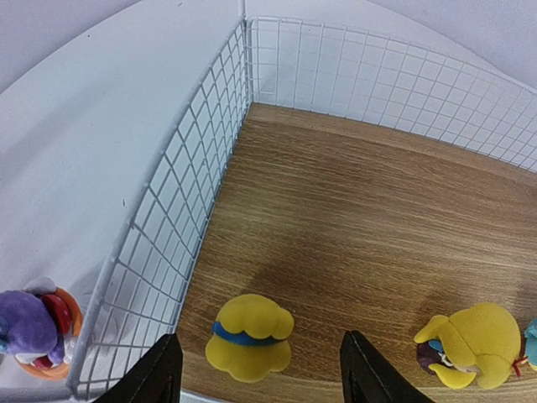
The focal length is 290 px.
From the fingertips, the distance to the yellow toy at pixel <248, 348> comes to 11 millimetres.
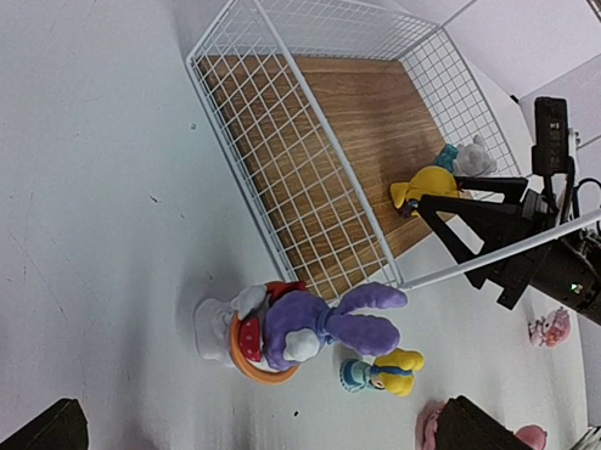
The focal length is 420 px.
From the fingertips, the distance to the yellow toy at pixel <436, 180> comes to 262 millimetres.
